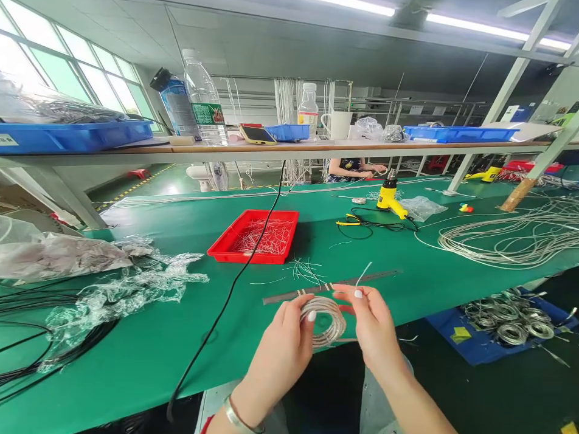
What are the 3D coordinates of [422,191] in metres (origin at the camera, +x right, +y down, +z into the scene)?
(0.937, -0.235, 1.271)

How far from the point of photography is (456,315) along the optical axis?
36.03 inches

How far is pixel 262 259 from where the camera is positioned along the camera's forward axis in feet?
2.110

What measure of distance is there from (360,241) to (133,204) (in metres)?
1.222

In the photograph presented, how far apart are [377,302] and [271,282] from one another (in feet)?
1.223

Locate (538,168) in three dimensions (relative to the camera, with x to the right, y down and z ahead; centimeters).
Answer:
(115.8, -30.3, 77.1)

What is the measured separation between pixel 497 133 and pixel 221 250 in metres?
1.161

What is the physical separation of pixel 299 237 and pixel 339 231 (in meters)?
0.173

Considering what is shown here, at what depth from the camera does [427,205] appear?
1.007 m

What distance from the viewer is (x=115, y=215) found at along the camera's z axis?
3.408 ft

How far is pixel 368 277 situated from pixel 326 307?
35.7 centimetres

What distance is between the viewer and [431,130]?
0.665 metres

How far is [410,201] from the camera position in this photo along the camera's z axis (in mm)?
1060

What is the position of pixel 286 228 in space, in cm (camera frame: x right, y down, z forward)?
(-0.8, 6.5, 84.7)

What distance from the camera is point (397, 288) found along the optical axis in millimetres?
517

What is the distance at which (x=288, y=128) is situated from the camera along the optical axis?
55.5 cm

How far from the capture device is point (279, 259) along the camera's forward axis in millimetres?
653

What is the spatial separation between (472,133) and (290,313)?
0.963 meters
